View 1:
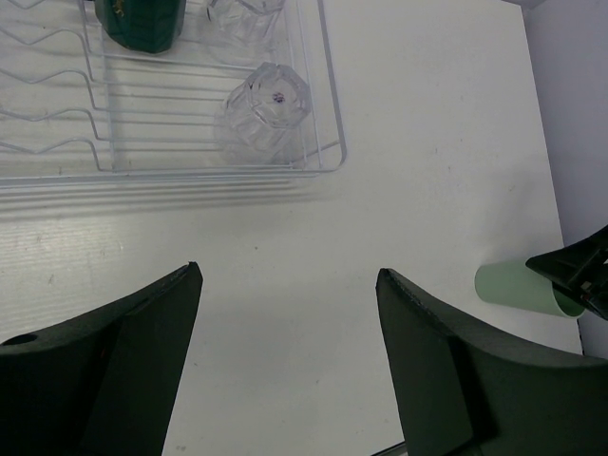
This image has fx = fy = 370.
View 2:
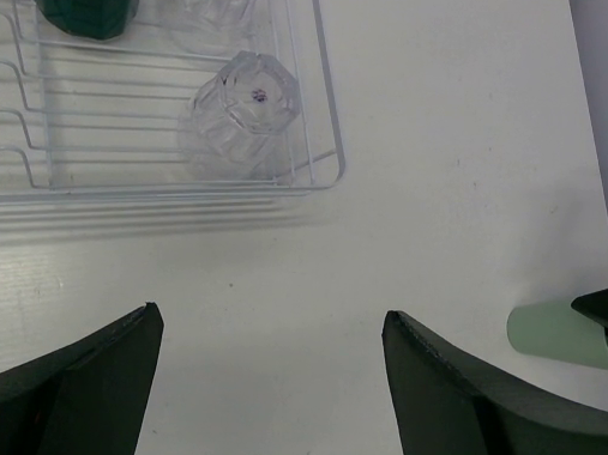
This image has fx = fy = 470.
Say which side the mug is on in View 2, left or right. left
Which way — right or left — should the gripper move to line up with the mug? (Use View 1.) left
